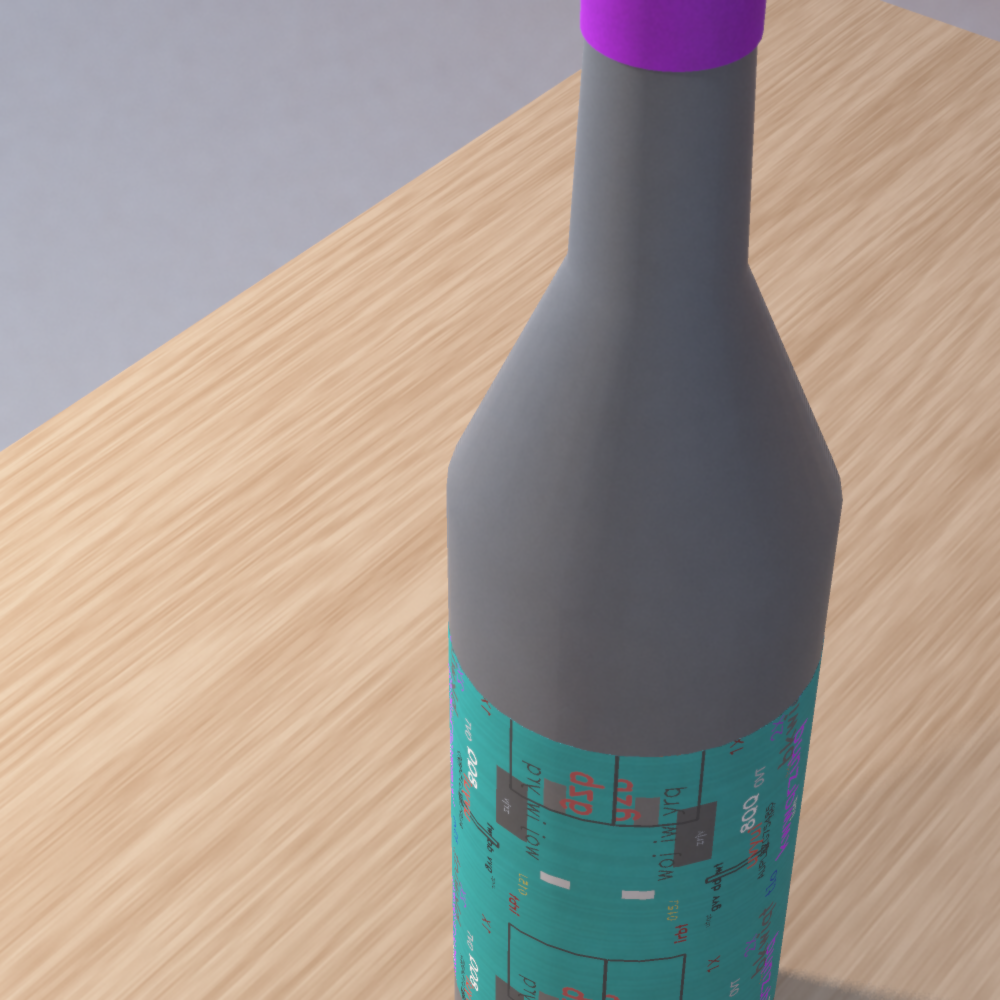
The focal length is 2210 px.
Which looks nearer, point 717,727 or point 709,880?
point 717,727

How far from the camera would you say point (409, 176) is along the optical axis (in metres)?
2.579

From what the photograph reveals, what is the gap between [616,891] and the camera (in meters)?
0.445

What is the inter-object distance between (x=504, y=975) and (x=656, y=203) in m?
0.193

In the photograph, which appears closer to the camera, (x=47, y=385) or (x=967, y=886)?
(x=967, y=886)

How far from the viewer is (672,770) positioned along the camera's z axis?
0.422 meters

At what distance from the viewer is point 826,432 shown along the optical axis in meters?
0.732

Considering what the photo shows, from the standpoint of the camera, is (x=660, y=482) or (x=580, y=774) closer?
(x=660, y=482)

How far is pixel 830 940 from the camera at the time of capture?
1.881 ft

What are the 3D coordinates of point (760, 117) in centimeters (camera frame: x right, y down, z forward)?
(10.4, -15.3, 88.4)

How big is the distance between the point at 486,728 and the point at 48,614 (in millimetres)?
265

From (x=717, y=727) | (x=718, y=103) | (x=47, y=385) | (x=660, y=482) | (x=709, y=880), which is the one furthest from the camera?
(x=47, y=385)

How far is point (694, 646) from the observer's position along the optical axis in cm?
40.1

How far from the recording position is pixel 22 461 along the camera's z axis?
2.360ft

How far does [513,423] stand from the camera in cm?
40.0

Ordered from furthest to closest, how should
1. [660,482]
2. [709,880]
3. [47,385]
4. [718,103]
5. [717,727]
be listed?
[47,385] > [709,880] > [717,727] > [660,482] > [718,103]

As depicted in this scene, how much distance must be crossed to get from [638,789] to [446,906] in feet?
0.556

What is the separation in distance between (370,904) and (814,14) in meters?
0.512

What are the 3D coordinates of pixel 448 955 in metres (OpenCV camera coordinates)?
(-0.013, 0.117, 0.569)

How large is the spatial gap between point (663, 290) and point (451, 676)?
10.9 centimetres

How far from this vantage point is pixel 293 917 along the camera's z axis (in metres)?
0.579

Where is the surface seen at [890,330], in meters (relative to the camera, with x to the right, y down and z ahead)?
(0.137, -0.059, 0.775)

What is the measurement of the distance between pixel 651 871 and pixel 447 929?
146 mm
